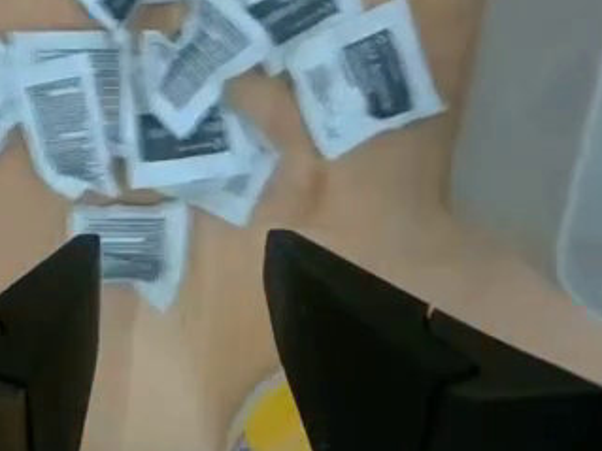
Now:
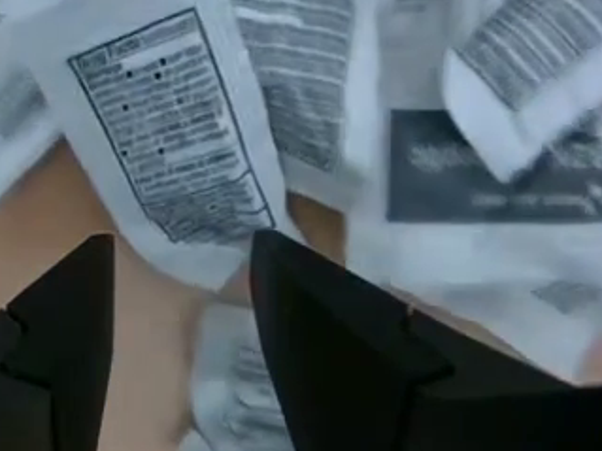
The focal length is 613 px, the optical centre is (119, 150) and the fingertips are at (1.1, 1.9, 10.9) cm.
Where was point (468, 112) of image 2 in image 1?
[162, 113]
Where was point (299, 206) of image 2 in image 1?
[112, 160]
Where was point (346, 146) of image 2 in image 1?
[123, 132]
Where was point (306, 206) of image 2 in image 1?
[115, 159]
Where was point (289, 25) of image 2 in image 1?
[92, 88]
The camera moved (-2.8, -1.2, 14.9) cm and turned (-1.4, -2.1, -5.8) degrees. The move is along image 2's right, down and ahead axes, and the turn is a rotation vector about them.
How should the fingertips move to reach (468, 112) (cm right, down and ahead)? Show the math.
Match in image 1: (162, 113)
Lens distortion: small
With the camera's turn undone = (162, 113) rotated by (1.4, 2.1, 5.8) degrees = (189, 104)
Disparity in x = 189 - 468 = -279 px
Pixels from centre = 189 - 119 = 70 px
Depth = (focal length * move right - pixels from centre * move ahead) / disparity = (613 * (-2.8) - 70 * 14.9) / (-279) = (-1716.4 - 1043) / (-279) = -2759.4 / (-279) = 9.9 cm
Right of the camera = (x - centre x) * depth / focal length = (468 - 119) * 9.9 / 613 = 5.6 cm
Down from the camera = (y - centre y) * depth / focal length = (112 - 150) * 9.9 / 613 = -0.6 cm
From the fingertips = (right, down, depth) - fingertips = (5.6, -0.6, 9.9) - (1.1, 1.9, 10.9) = (4.5, -2.5, -1.0) cm
Is that point where the fingertips would close? no
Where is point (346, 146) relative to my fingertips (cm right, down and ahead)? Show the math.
Match in image 1: (123, 132)
Lens distortion: small
With the camera's turn undone = (123, 132) rotated by (1.4, 2.1, 5.8) degrees = (148, 119)
Disparity in x = 148 - 346 = -198 px
Pixels from centre = 148 - 119 = 29 px
Depth = (focal length * move right - pixels from centre * move ahead) / disparity = (613 * (-2.8) - 29 * 14.9) / (-198) = (-1716.4 - 432.1) / (-198) = -2148.5 / (-198) = 10.9 cm
Right of the camera = (x - centre x) * depth / focal length = (346 - 119) * 10.9 / 613 = 4.0 cm
Down from the camera = (y - centre y) * depth / focal length = (146 - 150) * 10.9 / 613 = -0.1 cm
From the fingertips = (right, down, depth) - fingertips = (4.0, -0.1, 10.9) - (1.1, 1.9, 10.9) = (2.9, -2.0, 0.0) cm
Is that point where the fingertips would close? no
